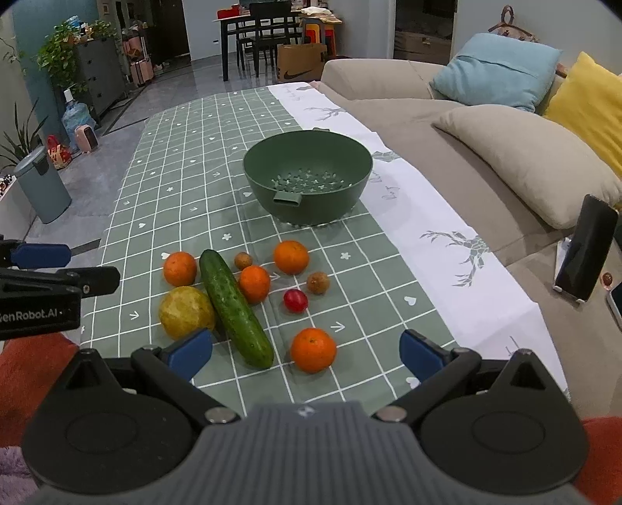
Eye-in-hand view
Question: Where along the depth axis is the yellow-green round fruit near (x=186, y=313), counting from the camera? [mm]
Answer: approximately 275 millimetres

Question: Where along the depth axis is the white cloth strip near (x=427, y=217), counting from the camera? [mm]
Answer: approximately 437 millimetres

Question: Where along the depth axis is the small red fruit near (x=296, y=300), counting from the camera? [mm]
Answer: approximately 323 millimetres

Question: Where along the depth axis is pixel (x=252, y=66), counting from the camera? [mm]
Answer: approximately 2977 millimetres

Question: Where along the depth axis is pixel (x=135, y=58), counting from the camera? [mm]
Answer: approximately 3249 millimetres

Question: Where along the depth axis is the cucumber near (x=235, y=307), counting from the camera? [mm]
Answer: approximately 290 millimetres

